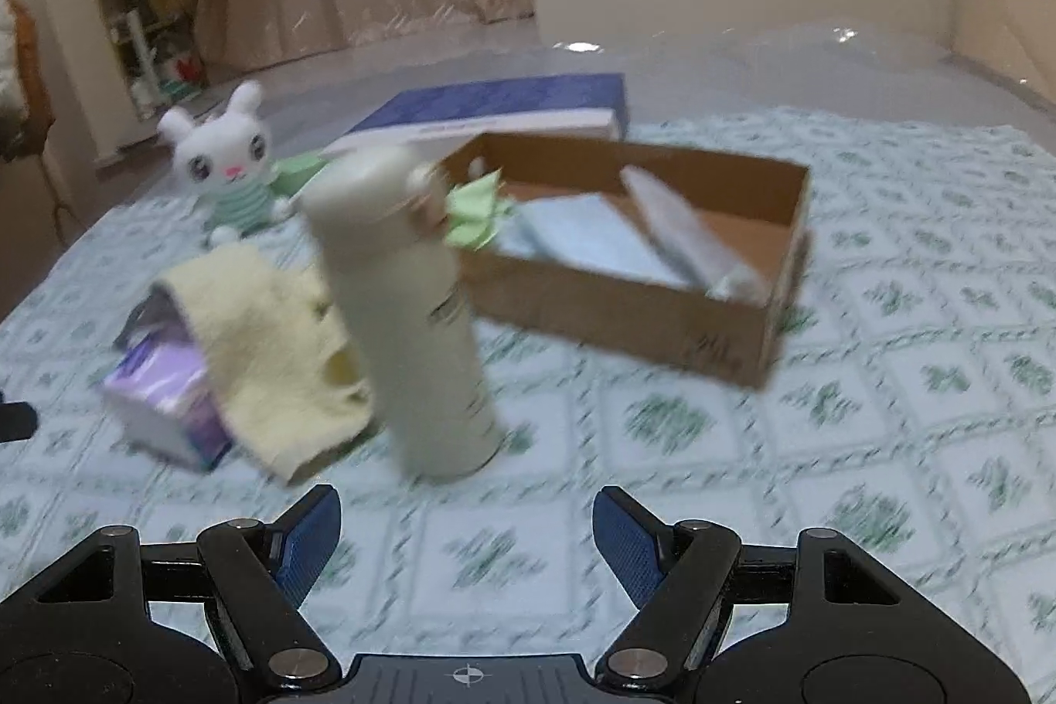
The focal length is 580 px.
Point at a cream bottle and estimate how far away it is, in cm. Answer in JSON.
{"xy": [408, 320], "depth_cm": 26.5}
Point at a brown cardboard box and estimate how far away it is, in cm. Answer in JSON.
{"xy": [771, 320], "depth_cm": 30.2}
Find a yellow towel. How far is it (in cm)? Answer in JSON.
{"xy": [269, 328], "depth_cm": 38.5}
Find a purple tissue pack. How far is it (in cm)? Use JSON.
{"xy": [168, 405], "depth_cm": 33.6}
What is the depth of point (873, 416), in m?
0.285
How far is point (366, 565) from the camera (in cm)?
29.1
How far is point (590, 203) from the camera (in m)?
0.486
